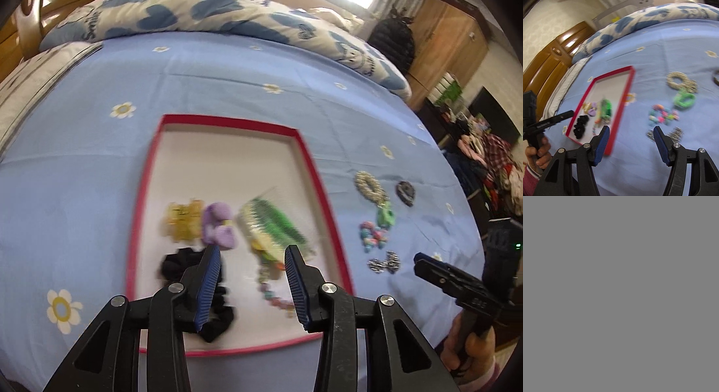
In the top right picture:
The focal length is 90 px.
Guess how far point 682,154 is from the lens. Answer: roughly 5.4 cm
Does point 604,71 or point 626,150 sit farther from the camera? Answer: point 604,71
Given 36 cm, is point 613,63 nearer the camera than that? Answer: no
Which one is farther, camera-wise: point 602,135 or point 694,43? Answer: point 694,43
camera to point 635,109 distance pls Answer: roughly 22.3 cm
